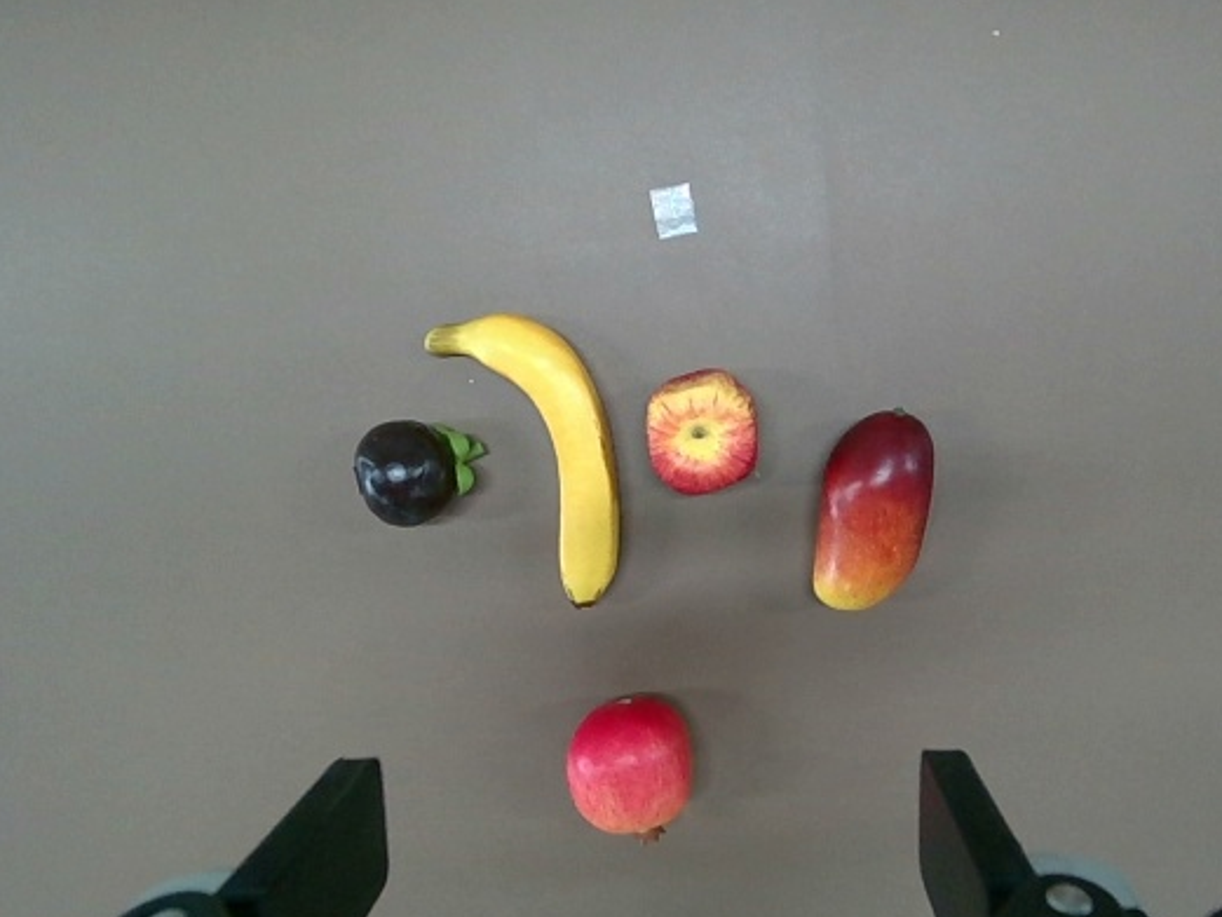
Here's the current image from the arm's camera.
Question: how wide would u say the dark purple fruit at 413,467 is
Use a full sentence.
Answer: Side to side, the width of the dark purple fruit at 413,467 is about 6.7 cm.

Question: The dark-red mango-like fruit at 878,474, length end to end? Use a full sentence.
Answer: The object referred to as the dark-red mango-like fruit at 878,474 is roughly 11.6 cm long.

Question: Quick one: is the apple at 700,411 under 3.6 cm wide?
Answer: no

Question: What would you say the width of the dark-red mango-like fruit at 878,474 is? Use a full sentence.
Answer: The real width of the dark-red mango-like fruit at 878,474 is roughly 6.0 cm.

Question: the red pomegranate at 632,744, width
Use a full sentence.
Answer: The span of the red pomegranate at 632,744 from edge to edge is 7.2 cm.

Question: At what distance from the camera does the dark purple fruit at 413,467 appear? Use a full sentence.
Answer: The camera sees the dark purple fruit at 413,467 at a depth of 51.7 cm.

